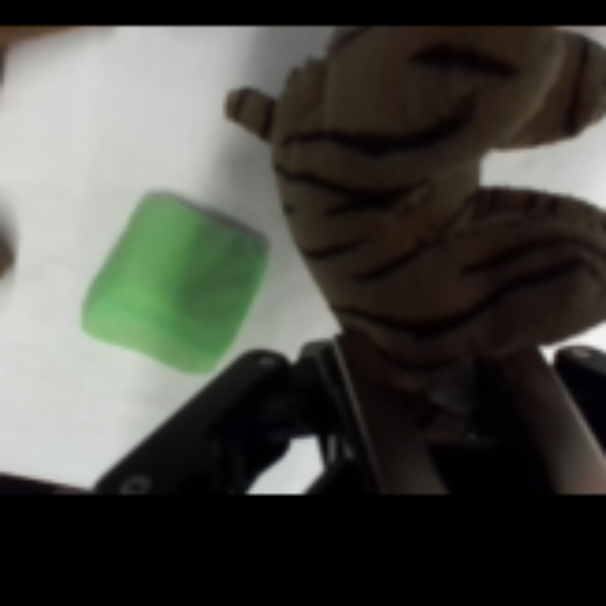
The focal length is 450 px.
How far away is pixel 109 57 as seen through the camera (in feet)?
0.712

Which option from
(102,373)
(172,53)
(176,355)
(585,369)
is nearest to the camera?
(585,369)

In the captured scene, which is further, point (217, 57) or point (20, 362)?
point (20, 362)

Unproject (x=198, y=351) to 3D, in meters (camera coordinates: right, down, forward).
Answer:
(-0.057, 0.026, 0.248)

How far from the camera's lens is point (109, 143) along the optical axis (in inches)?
9.24

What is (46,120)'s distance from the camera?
22.7 centimetres

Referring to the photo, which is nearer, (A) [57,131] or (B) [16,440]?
(A) [57,131]

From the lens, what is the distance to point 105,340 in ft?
0.880

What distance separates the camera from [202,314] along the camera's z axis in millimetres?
241

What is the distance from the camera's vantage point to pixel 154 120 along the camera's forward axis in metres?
0.232

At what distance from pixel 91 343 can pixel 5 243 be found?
77mm

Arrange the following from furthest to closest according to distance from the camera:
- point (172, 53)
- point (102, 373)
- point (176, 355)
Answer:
point (102, 373)
point (176, 355)
point (172, 53)

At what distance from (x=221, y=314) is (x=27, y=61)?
0.529 ft

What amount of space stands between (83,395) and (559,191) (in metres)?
0.328

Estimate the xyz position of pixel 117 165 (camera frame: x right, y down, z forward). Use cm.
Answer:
(-10.2, -7.6, 24.0)

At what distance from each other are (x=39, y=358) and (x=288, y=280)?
16.6 centimetres

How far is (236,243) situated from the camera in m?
0.247

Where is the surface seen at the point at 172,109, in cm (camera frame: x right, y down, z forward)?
(-6.9, -10.3, 23.0)

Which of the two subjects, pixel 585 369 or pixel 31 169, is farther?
pixel 31 169

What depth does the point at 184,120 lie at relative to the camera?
0.233 m

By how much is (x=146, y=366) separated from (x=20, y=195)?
0.127m

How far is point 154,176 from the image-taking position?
9.62 inches

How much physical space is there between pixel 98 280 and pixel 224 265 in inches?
2.55
